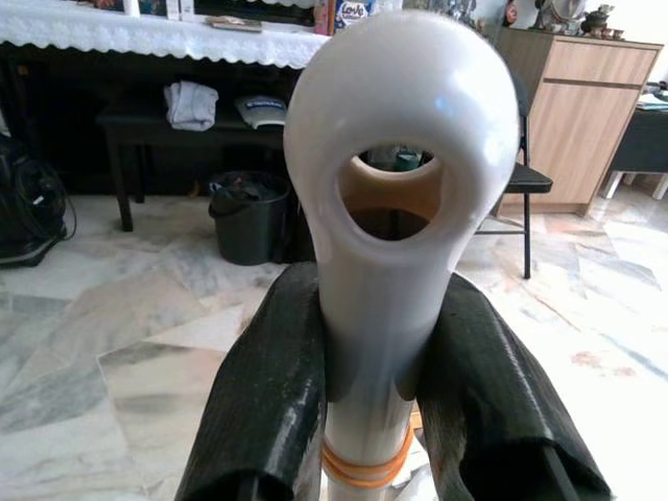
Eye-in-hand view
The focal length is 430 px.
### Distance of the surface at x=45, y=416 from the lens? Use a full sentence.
The surface at x=45, y=416 lies at roughly 94.0cm from the camera.

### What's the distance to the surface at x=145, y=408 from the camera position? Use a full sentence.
The distance between the camera and the surface at x=145, y=408 comes out to 98.4cm.

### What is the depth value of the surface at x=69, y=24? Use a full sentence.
The camera is separated from the surface at x=69, y=24 by 127.4cm.

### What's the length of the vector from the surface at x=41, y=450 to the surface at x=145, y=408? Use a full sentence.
The distance separating the surface at x=41, y=450 and the surface at x=145, y=408 is roughly 20.5cm.

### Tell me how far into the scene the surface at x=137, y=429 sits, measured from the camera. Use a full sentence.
The estimated depth of the surface at x=137, y=429 from the camera is 94.1cm.

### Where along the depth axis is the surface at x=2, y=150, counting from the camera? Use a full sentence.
The depth of the surface at x=2, y=150 is 123.8cm.

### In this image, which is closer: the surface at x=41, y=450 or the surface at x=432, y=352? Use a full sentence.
In this photo, of the surface at x=41, y=450 and the surface at x=432, y=352, the one closer to the camera is the surface at x=432, y=352.

